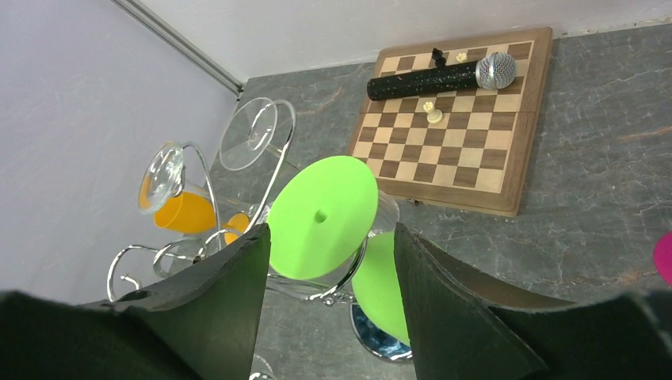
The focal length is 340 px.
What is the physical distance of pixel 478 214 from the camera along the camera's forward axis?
47.6cm

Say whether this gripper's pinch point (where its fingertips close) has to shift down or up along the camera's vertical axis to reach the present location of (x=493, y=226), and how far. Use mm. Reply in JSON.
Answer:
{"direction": "down", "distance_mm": 30}

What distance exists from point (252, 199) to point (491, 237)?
0.489m

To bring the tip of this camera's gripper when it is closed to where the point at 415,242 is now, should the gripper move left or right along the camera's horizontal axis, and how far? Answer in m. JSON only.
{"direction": "right", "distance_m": 0.029}

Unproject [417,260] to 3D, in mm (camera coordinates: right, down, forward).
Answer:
(26, 22, 107)

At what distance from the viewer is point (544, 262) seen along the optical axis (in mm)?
412

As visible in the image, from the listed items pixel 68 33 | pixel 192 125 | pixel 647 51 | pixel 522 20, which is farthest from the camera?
pixel 192 125

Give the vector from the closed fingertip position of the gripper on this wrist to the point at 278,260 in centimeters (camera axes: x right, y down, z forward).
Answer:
(-2.9, 2.0, 3.5)

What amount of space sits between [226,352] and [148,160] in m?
0.859

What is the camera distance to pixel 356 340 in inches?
19.89

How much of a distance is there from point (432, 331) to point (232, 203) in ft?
2.417

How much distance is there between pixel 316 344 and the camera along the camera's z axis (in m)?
0.538

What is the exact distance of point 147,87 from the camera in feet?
2.660

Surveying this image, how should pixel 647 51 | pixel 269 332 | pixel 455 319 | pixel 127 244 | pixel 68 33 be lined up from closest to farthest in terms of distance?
pixel 455 319
pixel 647 51
pixel 269 332
pixel 68 33
pixel 127 244

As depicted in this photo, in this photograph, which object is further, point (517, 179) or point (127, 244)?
point (127, 244)

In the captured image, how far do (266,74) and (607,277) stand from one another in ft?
2.685

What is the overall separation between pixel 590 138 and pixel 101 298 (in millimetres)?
973

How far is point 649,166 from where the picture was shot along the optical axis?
391mm

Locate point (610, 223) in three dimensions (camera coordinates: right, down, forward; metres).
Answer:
(0.319, 0.037, 0.392)

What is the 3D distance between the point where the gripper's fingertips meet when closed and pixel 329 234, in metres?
0.030

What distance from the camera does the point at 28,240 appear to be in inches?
25.98

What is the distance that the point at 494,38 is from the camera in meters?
0.540

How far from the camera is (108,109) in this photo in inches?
29.50

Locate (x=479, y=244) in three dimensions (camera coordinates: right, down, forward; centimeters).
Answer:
(19.6, 7.2, 46.2)

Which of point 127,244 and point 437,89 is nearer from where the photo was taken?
point 437,89

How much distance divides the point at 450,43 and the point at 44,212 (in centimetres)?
83.7

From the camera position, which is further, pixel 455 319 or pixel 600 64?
pixel 600 64
